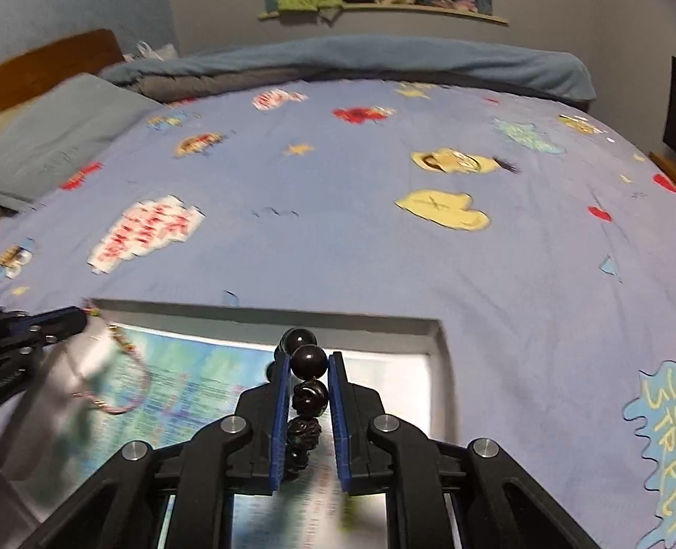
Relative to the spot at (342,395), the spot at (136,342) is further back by 14 cm.
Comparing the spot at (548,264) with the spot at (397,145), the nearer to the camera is the spot at (548,264).
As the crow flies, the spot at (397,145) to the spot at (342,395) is 46 cm.
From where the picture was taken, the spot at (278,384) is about 9 cm away.
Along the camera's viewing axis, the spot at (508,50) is 76 cm out.
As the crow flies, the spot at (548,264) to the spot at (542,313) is 7 cm.
